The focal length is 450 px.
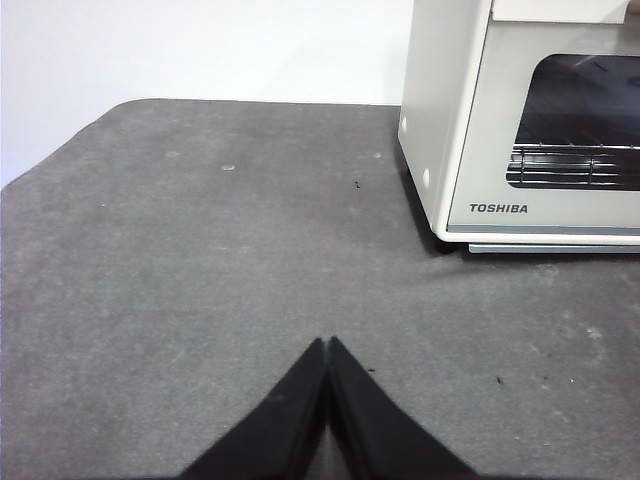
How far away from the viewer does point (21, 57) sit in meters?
0.677

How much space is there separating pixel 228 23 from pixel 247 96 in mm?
106

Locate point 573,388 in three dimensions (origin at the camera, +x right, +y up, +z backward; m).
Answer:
(0.143, -0.086, -0.266)

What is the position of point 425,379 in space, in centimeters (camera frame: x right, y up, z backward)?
(5.8, -8.2, -26.9)

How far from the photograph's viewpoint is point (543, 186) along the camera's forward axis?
0.323 metres

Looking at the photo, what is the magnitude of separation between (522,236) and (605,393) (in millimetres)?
122

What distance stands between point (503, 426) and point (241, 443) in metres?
0.211

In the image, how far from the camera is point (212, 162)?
0.529 metres

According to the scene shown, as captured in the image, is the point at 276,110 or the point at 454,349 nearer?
the point at 454,349

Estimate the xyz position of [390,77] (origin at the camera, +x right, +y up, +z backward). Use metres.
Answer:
(0.099, 0.257, -0.715)

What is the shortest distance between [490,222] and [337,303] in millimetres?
129

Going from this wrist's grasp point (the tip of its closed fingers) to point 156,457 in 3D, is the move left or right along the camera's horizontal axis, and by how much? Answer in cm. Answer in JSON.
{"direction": "left", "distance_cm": 8.5}

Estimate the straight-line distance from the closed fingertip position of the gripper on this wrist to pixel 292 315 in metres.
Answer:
0.192

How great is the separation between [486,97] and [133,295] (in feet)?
0.903

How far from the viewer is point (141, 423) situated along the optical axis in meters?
0.241

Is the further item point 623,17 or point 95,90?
point 95,90

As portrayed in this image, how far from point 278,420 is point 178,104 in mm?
710

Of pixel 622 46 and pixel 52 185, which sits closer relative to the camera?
pixel 622 46

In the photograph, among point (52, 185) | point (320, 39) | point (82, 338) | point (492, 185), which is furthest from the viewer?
point (320, 39)

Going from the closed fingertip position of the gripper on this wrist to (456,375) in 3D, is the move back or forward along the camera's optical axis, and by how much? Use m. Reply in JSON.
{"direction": "forward", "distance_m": 0.149}

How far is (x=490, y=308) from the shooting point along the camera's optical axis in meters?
0.322

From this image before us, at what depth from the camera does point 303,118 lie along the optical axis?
66.8 centimetres

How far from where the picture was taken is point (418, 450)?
7.0cm

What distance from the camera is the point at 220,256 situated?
370 millimetres

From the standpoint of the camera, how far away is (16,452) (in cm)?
22.5

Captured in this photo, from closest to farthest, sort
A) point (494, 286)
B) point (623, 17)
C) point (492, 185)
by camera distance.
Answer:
point (623, 17), point (492, 185), point (494, 286)

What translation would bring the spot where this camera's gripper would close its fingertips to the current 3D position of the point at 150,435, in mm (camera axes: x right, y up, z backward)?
(-92, -71, -112)
